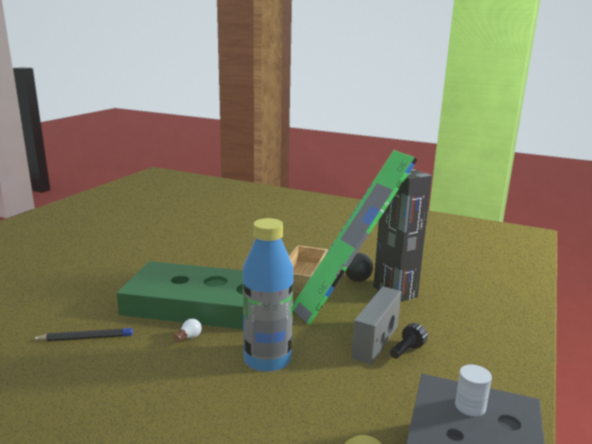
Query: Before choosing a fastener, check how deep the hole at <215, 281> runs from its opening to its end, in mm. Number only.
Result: 6
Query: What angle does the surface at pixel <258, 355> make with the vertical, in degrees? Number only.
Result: 1
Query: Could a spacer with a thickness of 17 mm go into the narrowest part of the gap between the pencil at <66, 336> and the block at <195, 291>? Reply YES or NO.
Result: YES
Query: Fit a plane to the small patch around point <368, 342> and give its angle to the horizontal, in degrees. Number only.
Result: 90
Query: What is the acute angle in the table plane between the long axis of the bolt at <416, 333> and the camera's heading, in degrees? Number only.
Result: 38
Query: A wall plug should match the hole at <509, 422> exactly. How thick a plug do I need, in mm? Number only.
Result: 19
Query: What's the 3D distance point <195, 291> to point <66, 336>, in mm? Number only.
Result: 157
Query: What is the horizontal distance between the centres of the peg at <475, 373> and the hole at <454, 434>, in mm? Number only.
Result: 41
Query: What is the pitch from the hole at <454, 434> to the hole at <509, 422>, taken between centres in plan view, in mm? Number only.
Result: 51
